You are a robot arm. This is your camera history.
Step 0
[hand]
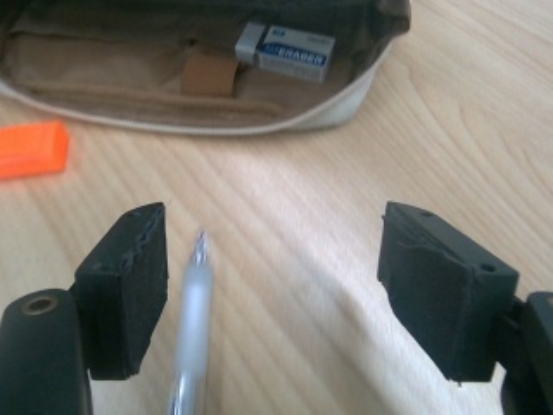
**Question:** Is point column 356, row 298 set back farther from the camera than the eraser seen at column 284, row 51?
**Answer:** No

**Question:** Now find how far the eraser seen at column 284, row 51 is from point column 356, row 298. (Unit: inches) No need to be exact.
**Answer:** 4 inches

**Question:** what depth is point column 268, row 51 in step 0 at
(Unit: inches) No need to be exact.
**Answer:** 7 inches

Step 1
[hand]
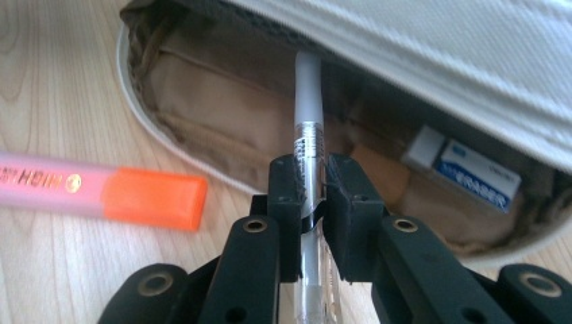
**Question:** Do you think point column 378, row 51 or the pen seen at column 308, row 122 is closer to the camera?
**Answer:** Point column 378, row 51

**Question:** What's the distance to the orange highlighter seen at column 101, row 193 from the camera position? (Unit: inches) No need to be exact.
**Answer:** 5 inches

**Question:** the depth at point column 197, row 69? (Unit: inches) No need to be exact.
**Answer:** 6 inches

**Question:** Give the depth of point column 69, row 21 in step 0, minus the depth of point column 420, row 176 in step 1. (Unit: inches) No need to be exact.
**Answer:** 3 inches

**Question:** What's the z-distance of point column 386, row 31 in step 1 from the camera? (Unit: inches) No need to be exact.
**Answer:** 3 inches

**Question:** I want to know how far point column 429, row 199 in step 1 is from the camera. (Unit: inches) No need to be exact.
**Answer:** 5 inches

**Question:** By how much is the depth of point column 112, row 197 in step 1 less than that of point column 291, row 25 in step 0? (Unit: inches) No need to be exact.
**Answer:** 2 inches

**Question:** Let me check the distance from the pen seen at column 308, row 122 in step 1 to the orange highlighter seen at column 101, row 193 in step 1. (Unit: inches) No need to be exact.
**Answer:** 4 inches

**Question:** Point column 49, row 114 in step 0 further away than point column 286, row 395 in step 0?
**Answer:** Yes

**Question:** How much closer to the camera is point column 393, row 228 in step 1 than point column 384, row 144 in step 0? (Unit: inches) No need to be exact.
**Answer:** 4 inches

